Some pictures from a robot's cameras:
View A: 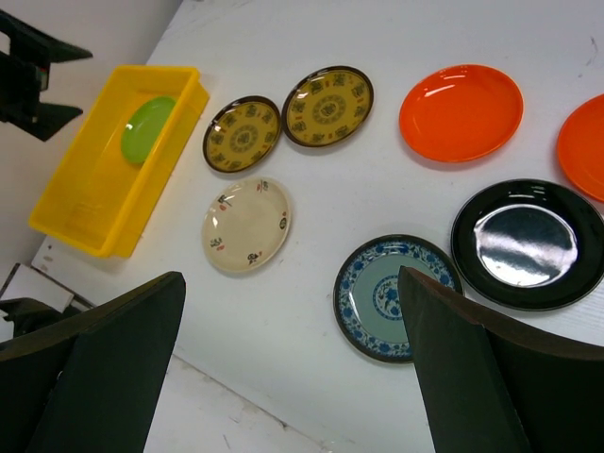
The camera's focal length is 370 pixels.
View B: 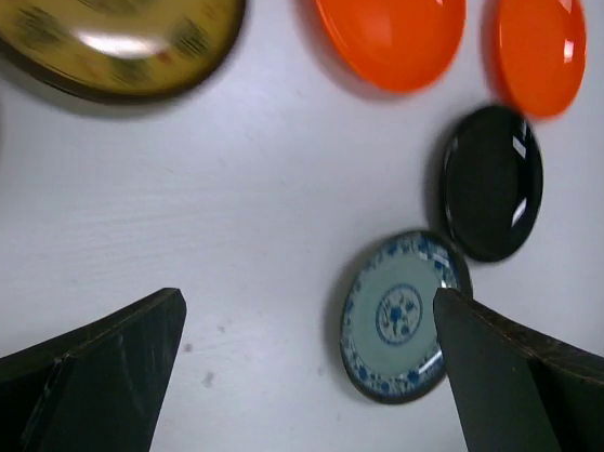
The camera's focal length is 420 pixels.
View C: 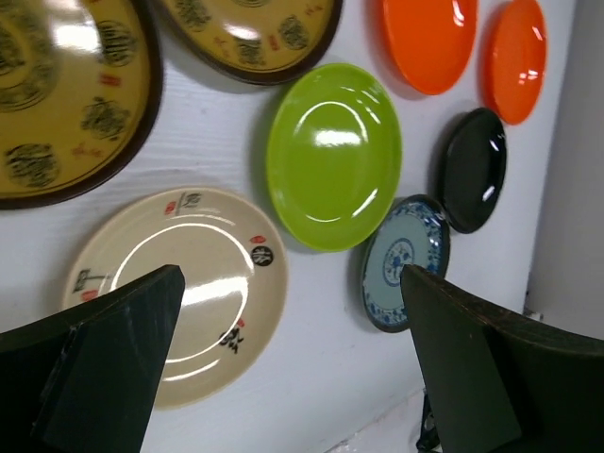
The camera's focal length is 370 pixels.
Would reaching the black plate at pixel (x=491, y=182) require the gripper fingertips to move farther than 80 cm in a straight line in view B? no
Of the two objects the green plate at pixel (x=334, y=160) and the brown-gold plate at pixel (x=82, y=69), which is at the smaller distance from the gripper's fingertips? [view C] the brown-gold plate
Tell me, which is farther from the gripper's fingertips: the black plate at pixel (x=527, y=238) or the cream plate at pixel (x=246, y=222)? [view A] the cream plate
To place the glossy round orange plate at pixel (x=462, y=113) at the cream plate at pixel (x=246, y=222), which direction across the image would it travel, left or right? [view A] left
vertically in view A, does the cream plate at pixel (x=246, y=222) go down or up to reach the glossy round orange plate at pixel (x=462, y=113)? up
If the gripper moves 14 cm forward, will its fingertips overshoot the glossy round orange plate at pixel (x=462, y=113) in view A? no
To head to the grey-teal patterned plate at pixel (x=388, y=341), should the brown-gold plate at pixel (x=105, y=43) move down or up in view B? down
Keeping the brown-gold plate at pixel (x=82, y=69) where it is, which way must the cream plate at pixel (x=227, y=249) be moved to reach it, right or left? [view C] left
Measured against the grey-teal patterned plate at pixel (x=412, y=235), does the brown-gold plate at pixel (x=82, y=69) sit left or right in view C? left
